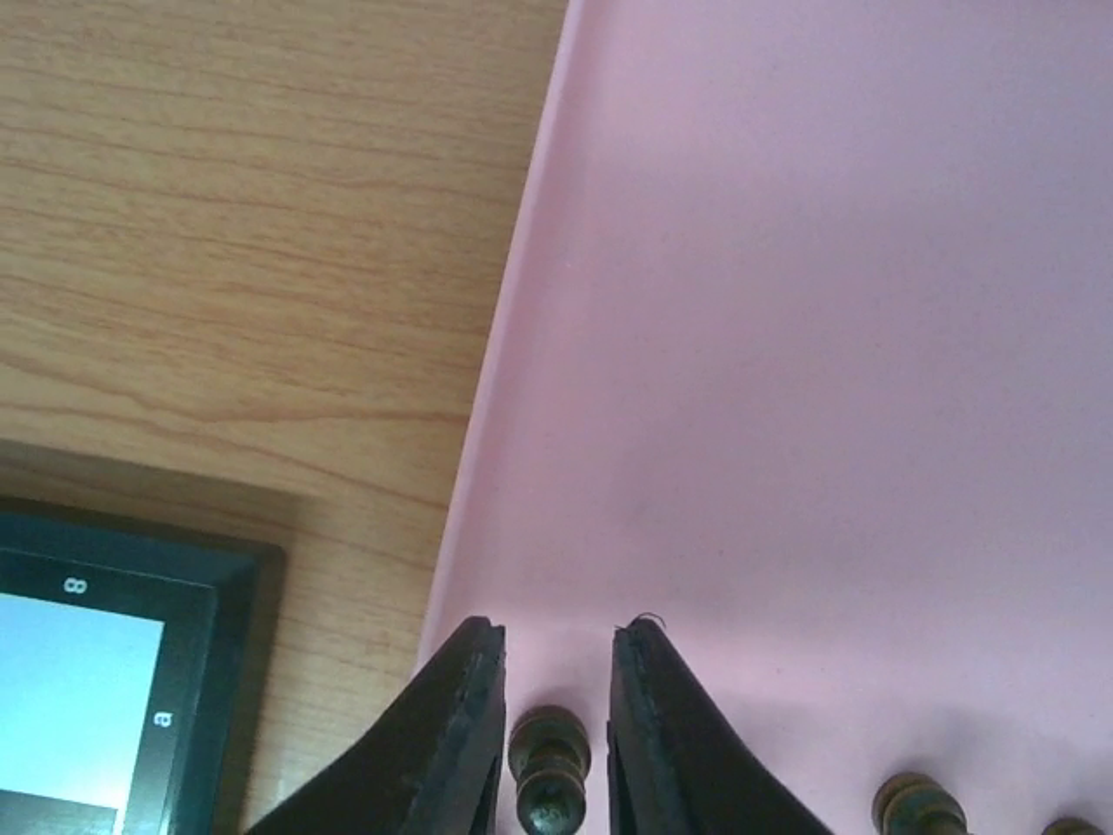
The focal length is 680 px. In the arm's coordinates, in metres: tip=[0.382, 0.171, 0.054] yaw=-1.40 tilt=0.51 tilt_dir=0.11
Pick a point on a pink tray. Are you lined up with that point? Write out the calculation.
Pink tray: at (793, 404)
Where the gripper would land: (559, 599)
Offset right in the image ≈ 0.047 m
Offset up in the image ≈ 0.040 m
Image right, in the arm's axes = (cos(yaw), sin(yaw)) = (cos(-1.40), sin(-1.40)) = (0.170, -0.985)
Image up, in the arm's axes = (-sin(yaw), cos(yaw)) = (0.985, 0.170)
Move = offset right * image right + offset up * image up = 0.047 * (0.170, -0.985) + 0.040 * (0.985, 0.170) = (0.047, -0.039) m
New position = tip + move = (0.382, 0.171) + (0.047, -0.039) = (0.429, 0.132) m
Distance to move = sqrt(0.047^2 + (-0.039)^2) = 0.061 m
Lined up (within 0.02 m)? 0.061 >= 0.02, so no
